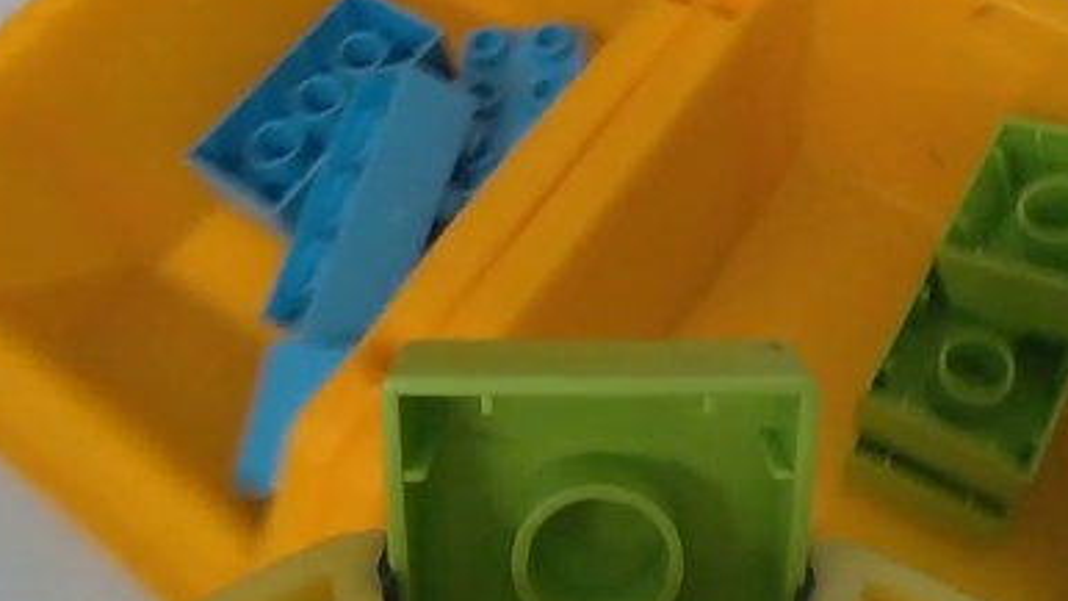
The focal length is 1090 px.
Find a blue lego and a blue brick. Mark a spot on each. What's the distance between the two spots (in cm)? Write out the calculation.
Blue lego: pixel (399, 137), depth ≈ 23.6 cm
Blue brick: pixel (294, 366), depth ≈ 22.1 cm
Difference across the image ≈ 5.1 cm
Depth difference = 23.6 - 22.1 = 1.5 cm
Distance = sqrt(difference across the image^2 + depth difference^2) = sqrt(5.1^2 + 1.5^2) = 5.3 cm
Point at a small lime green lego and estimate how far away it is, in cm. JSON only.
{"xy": [596, 497], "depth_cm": 8.1}
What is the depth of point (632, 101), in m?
0.192
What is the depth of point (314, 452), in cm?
16.9
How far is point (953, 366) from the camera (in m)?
0.196
